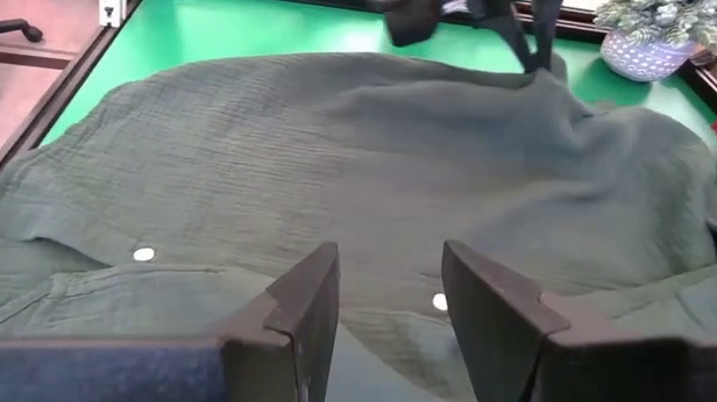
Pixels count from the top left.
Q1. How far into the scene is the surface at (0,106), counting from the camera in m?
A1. approximately 1.377 meters

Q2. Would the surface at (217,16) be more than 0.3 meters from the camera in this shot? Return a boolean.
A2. true

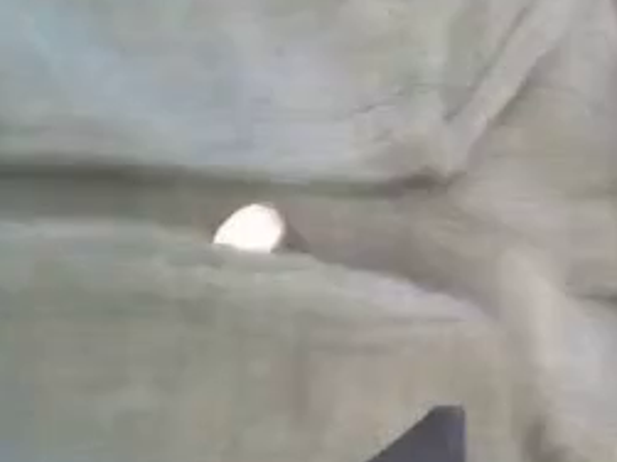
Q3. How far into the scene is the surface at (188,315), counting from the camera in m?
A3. approximately 0.168 meters

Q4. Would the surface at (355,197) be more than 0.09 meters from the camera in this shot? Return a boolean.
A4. true

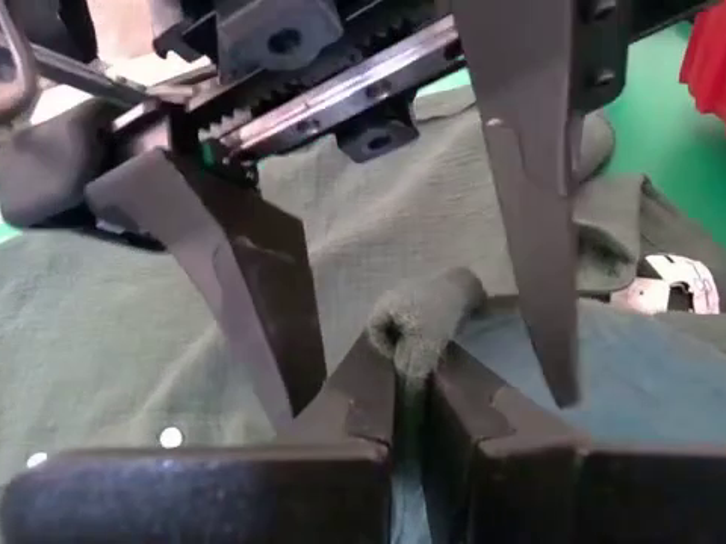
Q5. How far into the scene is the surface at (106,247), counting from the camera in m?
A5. approximately 0.424 meters

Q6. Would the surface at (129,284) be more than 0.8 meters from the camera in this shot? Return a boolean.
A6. false

